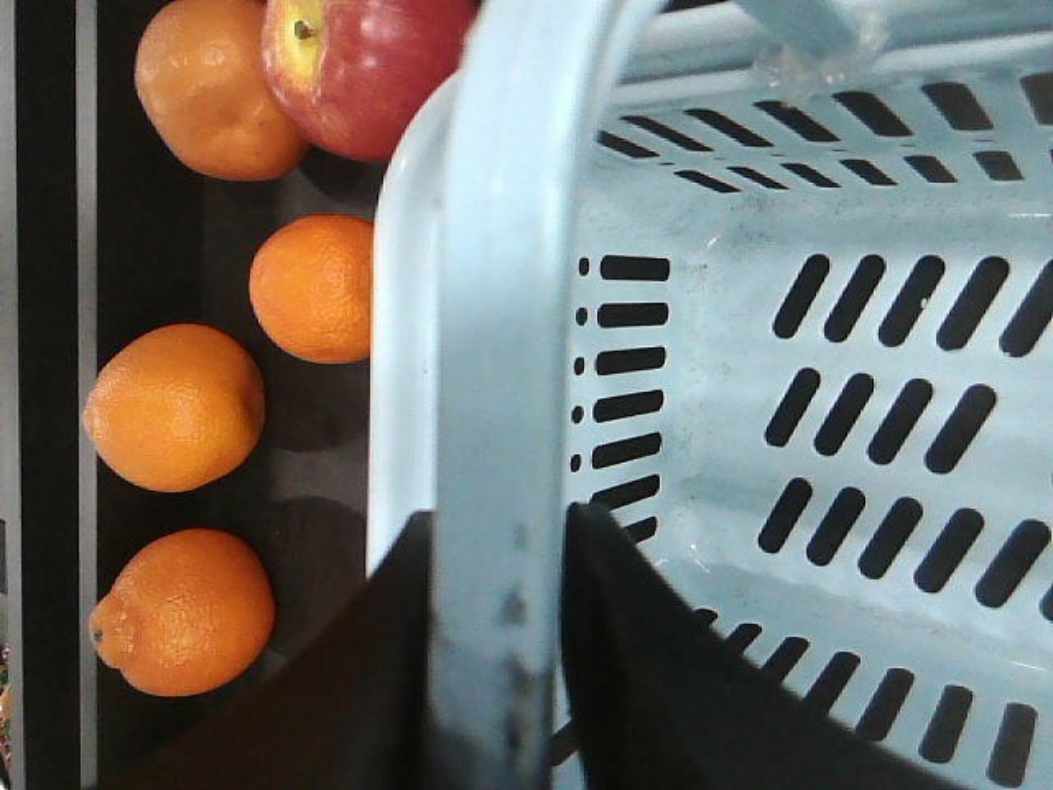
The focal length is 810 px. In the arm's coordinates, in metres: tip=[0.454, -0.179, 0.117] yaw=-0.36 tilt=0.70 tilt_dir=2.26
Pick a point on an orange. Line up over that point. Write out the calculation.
Orange: at (173, 410)
Spot straight below the gripper: (841, 425)
Gap right in the image ≈ -0.320 m
Gap up in the image ≈ -0.014 m
Image right, in the arm's axes = (cos(yaw), sin(yaw)) = (cos(-0.36), sin(-0.36)) = (0.936, -0.352)
Image up, in the arm's axes = (-sin(yaw), cos(yaw)) = (0.352, 0.936)
Move = gap right × image right + gap up × image up = -0.320 × (0.936, -0.352) + (-0.014) × (0.352, 0.936) = (-0.304, 0.100) m
Target = tip + move = (0.454, -0.179) + (-0.304, 0.100) = (0.150, -0.079) m
Length of the move = √((-0.304)² + 0.100²) = 0.320 m
Lined up before the move (within 0.02 m)? 0.320 ≥ 0.02, so no
